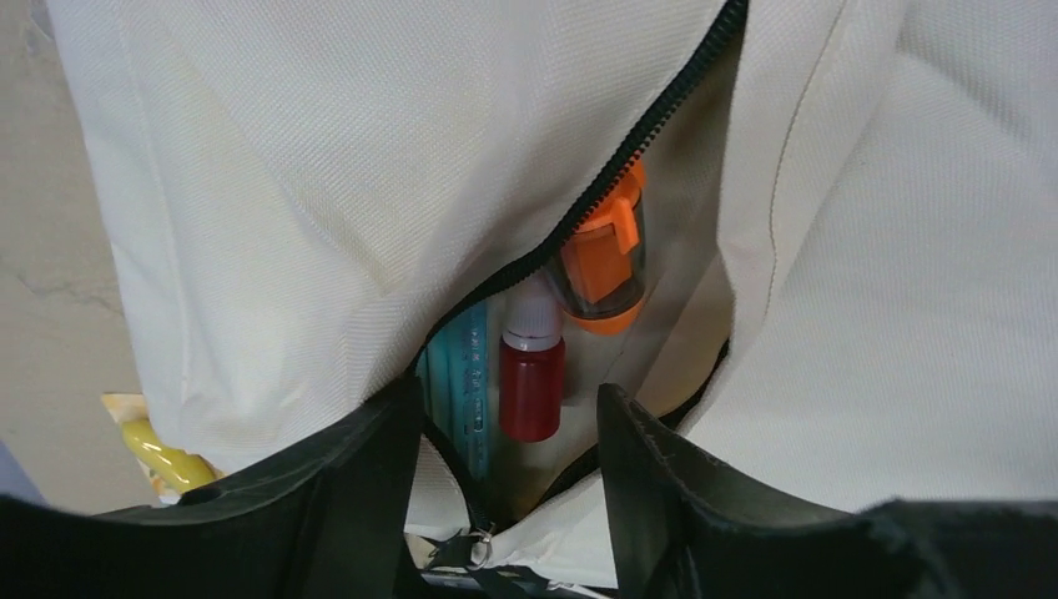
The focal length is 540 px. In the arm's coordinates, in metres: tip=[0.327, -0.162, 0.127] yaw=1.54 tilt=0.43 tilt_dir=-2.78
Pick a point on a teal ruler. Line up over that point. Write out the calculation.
Teal ruler: pixel (463, 374)
Spot straight below the gripper: (518, 366)
Offset right in the image ≈ -0.018 m
Offset up in the image ≈ -0.008 m
Image right, in the arm's axes = (cos(yaw), sin(yaw)) = (cos(1.54), sin(1.54)) = (0.031, 1.000)
Image up, in the arm's axes = (-sin(yaw), cos(yaw)) = (-1.000, 0.031)
Move = offset right * image right + offset up * image up = -0.018 * (0.031, 1.000) + (-0.008) * (-1.000, 0.031) = (0.007, -0.018) m
Target = tip + move = (0.327, -0.162) + (0.007, -0.018) = (0.334, -0.180) m
Distance to move = sqrt(0.007^2 + (-0.018)^2) = 0.019 m
Lined up to begin with (within 0.02 m)? 0.019 < 0.02, so yes
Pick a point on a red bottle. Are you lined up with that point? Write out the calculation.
Red bottle: pixel (532, 386)
Spot straight below the gripper: (518, 366)
Offset right in the image ≈ 0.004 m
Offset up in the image ≈ -0.007 m
Image right, in the arm's axes = (cos(yaw), sin(yaw)) = (cos(1.54), sin(1.54)) = (0.031, 1.000)
Image up, in the arm's axes = (-sin(yaw), cos(yaw)) = (-1.000, 0.031)
Move = offset right * image right + offset up * image up = 0.004 * (0.031, 1.000) + (-0.007) * (-1.000, 0.031) = (0.007, 0.004) m
Target = tip + move = (0.327, -0.162) + (0.007, 0.004) = (0.334, -0.158) m
Distance to move = sqrt(0.007^2 + 0.004^2) = 0.008 m
Lined up (within 0.02 m)? 0.008 < 0.02, so yes
